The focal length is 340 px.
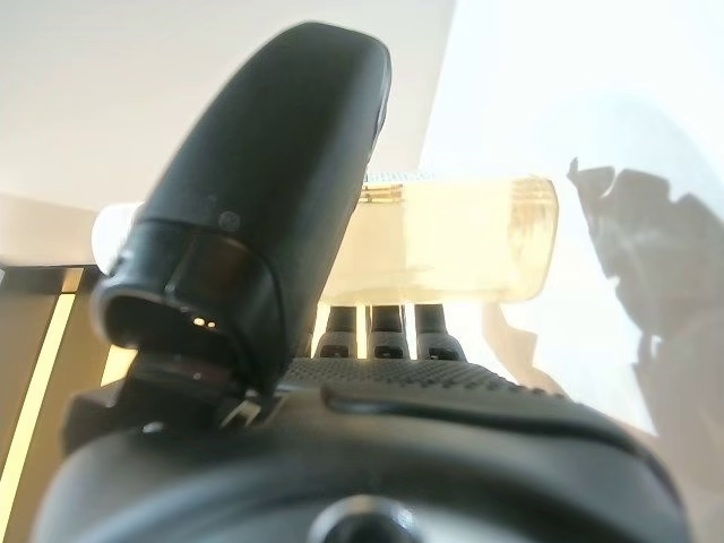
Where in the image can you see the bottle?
[465, 239]

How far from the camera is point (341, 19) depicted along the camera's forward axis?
0.274 m
